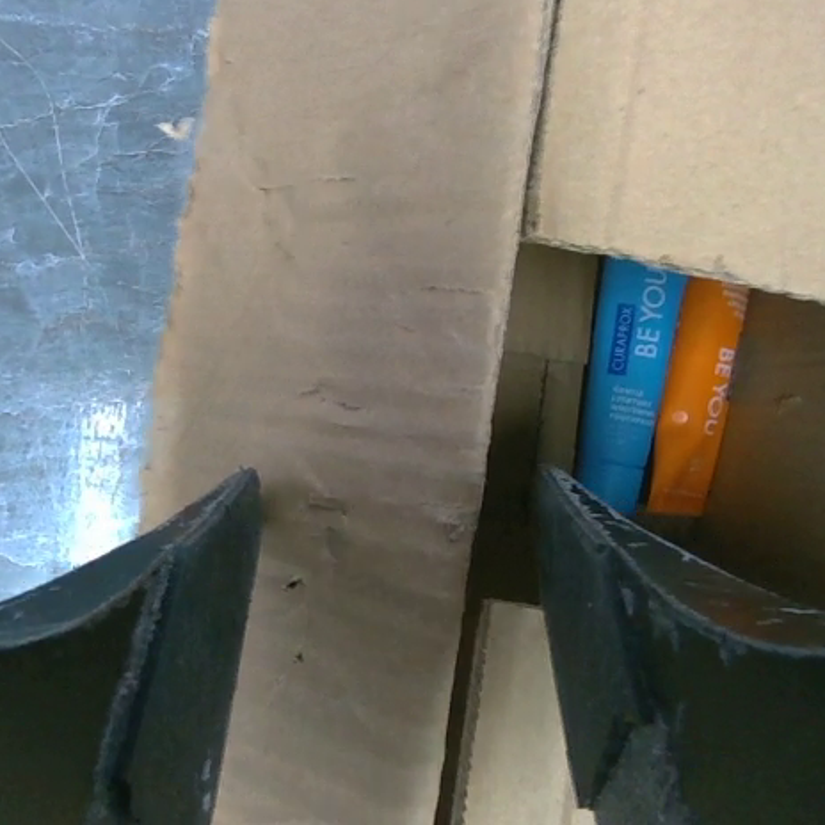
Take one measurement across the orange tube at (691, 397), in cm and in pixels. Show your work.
True size ~ 2.8 cm
Edge pixels: (665, 392), (728, 405)
Apparent size = sqrt((728 - 665)**2 + (405 - 392)**2) = 64 px
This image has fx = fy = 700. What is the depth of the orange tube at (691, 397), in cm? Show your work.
Depth = focal length * true size / apparent size = 700 * 2.8 / 64 = 30.6 cm
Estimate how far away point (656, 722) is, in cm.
8.0
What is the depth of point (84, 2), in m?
0.289
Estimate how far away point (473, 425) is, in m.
0.125
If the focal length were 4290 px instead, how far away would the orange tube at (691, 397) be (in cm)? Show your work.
Depth = focal length * true size / apparent size = 4290 * 2.8 / 64 = 187.7 cm
